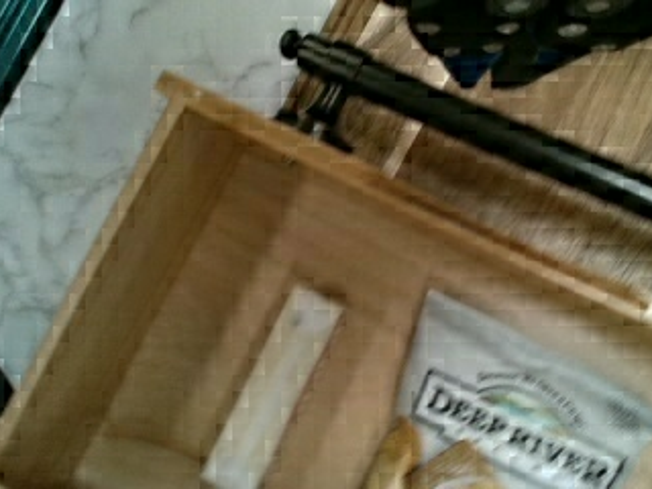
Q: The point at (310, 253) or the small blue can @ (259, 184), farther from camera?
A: small blue can not found
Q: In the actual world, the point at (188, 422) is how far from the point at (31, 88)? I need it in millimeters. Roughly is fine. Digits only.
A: 276
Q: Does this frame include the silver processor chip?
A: no
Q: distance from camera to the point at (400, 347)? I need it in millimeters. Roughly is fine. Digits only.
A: 363
